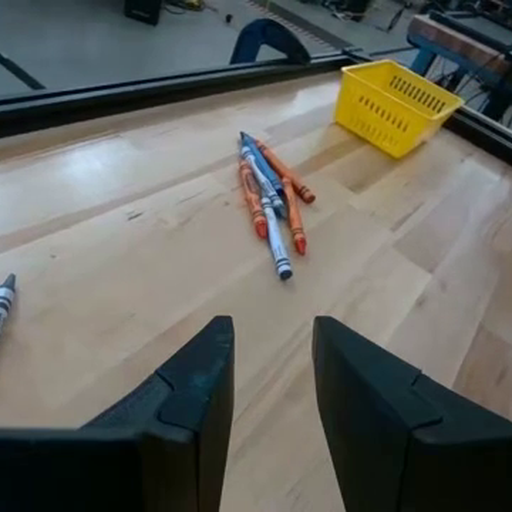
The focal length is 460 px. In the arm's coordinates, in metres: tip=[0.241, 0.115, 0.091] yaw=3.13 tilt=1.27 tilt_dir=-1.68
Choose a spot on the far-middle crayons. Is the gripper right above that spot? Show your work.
Far-middle crayons: at (268, 199)
Spot straight below the gripper: below the image
Offset right in the image: about 0.040 m
Offset up in the image: about 0.225 m
Image right, in the arm's axes = (cos(yaw), sin(yaw)) = (cos(3.13), sin(3.13)) = (-1.000, 0.012)
Image up, in the arm's axes = (-sin(yaw), cos(yaw)) = (-0.012, -1.000)
Move = offset right * image right + offset up * image up = 0.040 * (-1.000, 0.012) + 0.225 * (-0.012, -1.000) = (-0.043, -0.225) m
Target = tip + move = (0.241, 0.115) + (-0.043, -0.225) = (0.198, -0.110) m
Length of the move = sqrt((-0.043)^2 + (-0.225)^2) = 0.229 m
Lined up (within 0.02 m)? 0.229 >= 0.02, so no
